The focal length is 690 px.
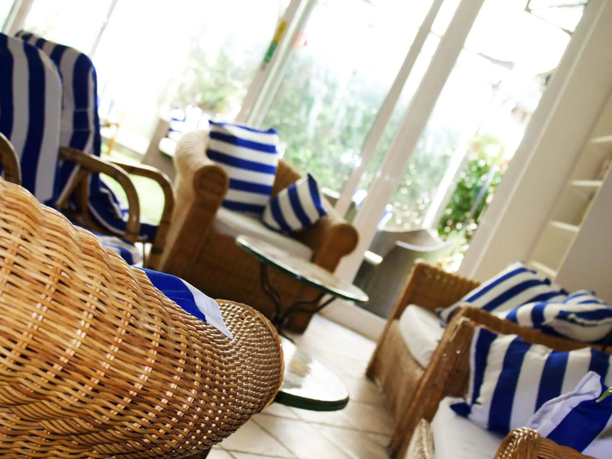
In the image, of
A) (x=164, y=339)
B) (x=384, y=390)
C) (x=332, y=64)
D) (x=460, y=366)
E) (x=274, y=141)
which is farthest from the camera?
(x=332, y=64)

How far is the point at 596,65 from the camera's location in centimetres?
448

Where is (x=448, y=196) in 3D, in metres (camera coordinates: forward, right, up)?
(4.98, 1.03, 0.24)

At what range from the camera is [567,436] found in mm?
1470

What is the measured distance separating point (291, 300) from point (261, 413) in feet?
4.29

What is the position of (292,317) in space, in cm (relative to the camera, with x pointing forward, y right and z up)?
(383, -7, -49)

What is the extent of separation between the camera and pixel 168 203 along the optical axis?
2501 mm

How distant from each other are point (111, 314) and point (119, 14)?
16.8ft

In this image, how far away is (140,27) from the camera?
5370 millimetres

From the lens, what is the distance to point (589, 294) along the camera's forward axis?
2766mm

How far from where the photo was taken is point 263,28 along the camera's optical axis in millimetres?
4919

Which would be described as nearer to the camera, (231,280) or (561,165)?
(231,280)

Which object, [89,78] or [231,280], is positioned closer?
[89,78]

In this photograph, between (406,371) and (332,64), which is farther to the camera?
(332,64)

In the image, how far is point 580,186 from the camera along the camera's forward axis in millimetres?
4515

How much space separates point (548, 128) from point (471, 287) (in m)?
1.50

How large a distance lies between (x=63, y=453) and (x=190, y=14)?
4758mm

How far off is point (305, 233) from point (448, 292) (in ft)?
2.98

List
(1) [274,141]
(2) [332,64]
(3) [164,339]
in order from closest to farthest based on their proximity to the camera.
(3) [164,339]
(1) [274,141]
(2) [332,64]

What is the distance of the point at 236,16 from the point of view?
5.00 metres

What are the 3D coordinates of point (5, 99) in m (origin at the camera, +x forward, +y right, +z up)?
(2.17, -0.95, 0.41)

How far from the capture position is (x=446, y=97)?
484 centimetres

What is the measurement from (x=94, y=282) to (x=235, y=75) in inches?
177
